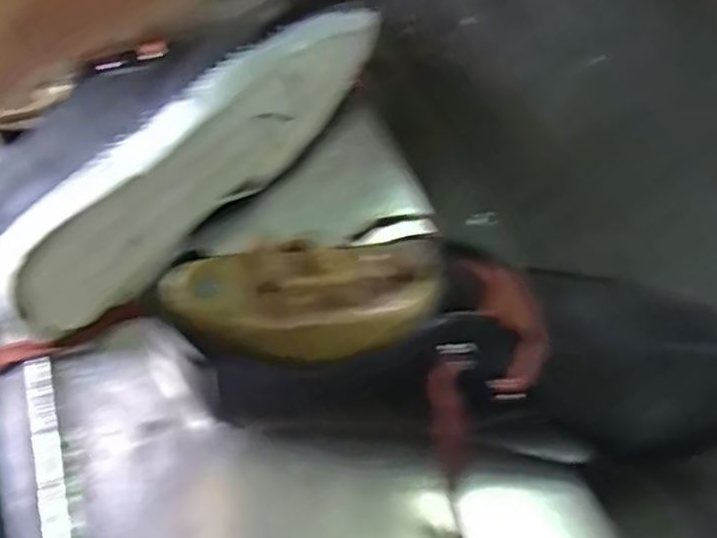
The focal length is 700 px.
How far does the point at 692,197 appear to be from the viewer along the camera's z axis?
0.464 meters

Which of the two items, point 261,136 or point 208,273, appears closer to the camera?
point 208,273

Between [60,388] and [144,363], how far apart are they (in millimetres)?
43

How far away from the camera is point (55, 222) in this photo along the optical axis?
1.016ft

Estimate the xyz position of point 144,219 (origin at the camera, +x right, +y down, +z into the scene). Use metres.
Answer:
(-0.110, -0.026, 0.355)

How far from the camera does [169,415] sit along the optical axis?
34.0 cm

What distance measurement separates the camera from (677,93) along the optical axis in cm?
53.0

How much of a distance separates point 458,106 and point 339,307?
1.021 feet

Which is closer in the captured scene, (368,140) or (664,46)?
(368,140)

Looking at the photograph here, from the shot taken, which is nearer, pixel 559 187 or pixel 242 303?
pixel 242 303

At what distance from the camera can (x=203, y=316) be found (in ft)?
0.898

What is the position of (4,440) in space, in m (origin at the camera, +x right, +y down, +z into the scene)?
(-0.180, 0.087, 0.354)

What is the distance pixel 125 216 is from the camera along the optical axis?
1.133 feet

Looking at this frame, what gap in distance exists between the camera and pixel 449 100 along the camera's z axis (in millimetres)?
537

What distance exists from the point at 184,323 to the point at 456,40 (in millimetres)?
357

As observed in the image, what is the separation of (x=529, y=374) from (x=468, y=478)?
2.81 inches

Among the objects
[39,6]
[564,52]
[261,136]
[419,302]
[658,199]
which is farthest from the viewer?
[564,52]

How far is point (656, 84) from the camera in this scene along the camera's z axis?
20.86 inches

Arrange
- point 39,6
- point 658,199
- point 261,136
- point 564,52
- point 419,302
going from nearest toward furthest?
point 39,6 < point 419,302 < point 261,136 < point 658,199 < point 564,52

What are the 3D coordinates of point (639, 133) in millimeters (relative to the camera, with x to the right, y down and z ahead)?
(195, -95, 489)

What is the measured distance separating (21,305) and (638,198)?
37.5 centimetres

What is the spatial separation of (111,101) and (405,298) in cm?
19.8

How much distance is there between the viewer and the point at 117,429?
33.8 cm
